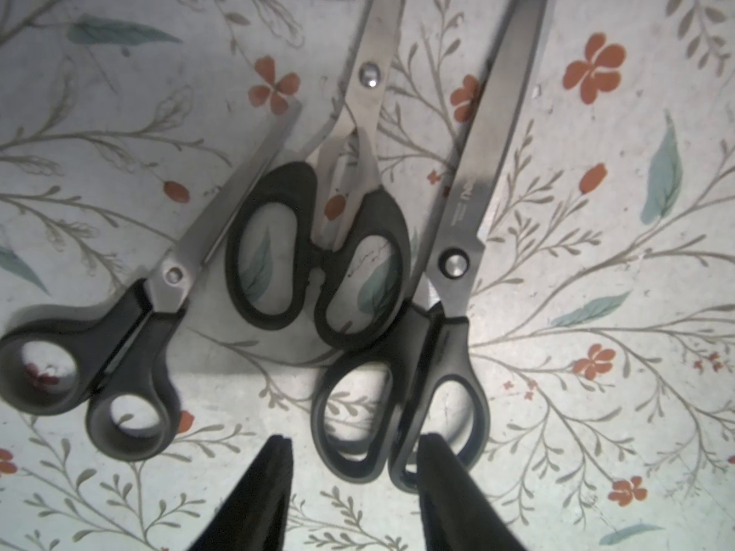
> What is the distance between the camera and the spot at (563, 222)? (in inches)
That's 4.2 inches.
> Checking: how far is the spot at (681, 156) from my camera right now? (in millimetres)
The depth is 103 millimetres.
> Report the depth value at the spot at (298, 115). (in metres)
Estimated at 0.089 metres.
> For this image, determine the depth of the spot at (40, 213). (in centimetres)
It's 9.1 centimetres away.
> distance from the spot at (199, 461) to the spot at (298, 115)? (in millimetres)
About 133 millimetres apart.
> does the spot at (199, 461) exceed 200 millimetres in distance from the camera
Nope.
